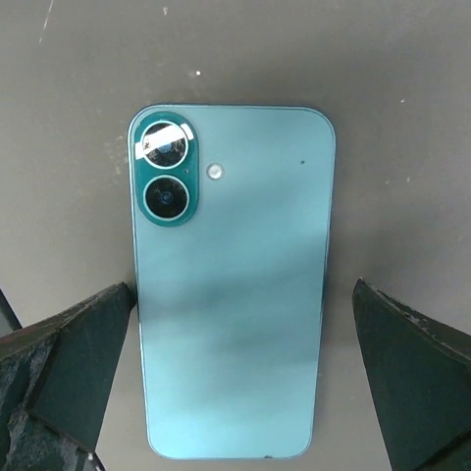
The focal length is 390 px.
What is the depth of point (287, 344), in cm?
15.8
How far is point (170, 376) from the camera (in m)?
0.160
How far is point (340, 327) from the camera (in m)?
0.158
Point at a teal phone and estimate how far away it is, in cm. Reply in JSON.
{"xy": [232, 294], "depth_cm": 15.0}
